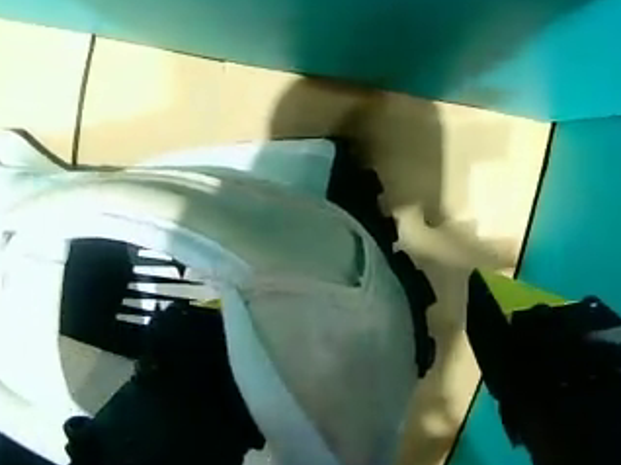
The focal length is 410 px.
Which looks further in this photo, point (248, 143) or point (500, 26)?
point (248, 143)

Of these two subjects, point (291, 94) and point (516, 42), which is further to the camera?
point (291, 94)

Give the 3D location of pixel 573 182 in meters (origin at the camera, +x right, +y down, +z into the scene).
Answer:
(0.101, -0.015, 0.137)

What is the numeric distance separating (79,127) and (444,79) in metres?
0.16

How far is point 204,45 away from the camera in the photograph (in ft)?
0.44

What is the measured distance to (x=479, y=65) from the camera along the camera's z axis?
3.52 inches

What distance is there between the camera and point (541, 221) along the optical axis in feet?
0.52

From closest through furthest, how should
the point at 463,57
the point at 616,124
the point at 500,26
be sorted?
the point at 500,26 → the point at 463,57 → the point at 616,124

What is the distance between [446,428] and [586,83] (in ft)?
0.63

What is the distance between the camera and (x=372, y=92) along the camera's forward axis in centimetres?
15.5

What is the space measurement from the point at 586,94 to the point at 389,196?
0.09 metres

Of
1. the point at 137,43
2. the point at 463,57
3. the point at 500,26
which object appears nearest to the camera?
the point at 500,26

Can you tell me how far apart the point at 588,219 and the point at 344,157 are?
0.10 m

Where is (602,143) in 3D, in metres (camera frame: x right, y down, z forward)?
(0.103, -0.026, 0.118)

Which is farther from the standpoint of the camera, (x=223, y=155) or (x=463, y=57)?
(x=223, y=155)

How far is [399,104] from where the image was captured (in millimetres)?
156

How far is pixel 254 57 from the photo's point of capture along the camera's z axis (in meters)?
0.14

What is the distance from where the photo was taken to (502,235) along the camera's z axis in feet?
0.56

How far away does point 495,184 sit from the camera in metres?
0.16

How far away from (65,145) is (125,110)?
0.04 m

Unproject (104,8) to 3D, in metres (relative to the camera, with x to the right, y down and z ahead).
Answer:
(-0.068, -0.063, 0.104)

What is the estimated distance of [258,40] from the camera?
110 millimetres

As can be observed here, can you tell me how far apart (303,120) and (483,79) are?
7.7 cm
